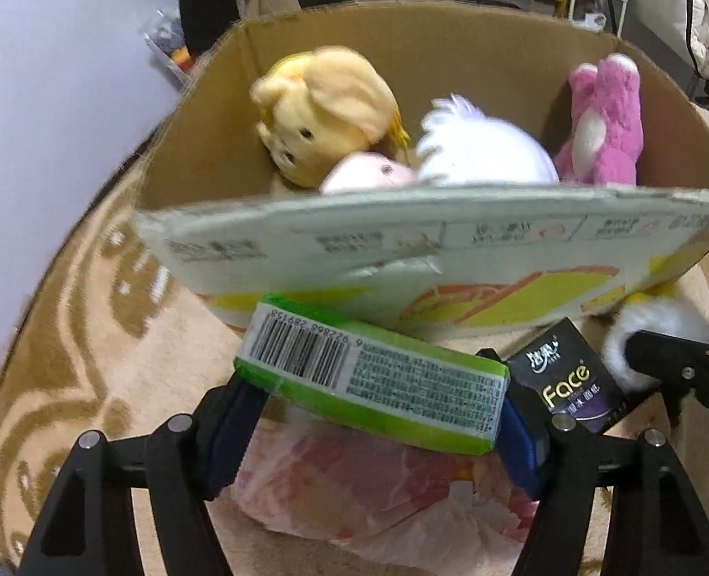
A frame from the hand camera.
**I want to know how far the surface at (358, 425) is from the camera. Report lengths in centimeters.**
About 8.7cm from the camera.

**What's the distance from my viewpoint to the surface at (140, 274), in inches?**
About 8.1in from the camera.

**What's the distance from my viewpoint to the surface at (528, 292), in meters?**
The camera is 0.118m from the surface at (528, 292).

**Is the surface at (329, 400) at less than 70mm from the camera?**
no

